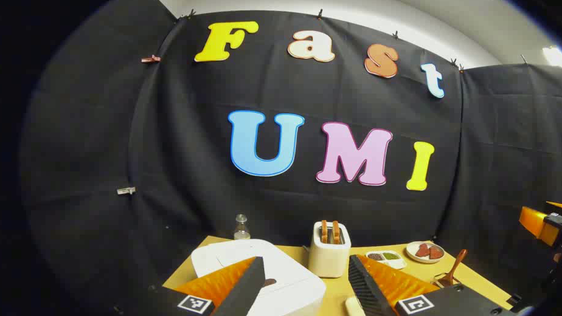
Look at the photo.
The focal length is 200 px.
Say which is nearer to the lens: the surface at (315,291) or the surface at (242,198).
the surface at (315,291)
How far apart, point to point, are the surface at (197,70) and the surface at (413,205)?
about 1.343m
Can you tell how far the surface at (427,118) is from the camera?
about 0.772m
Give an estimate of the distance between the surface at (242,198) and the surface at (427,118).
about 1.018m
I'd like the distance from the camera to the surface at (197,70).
about 0.825m
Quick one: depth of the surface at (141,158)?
about 0.770m
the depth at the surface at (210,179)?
about 0.810m
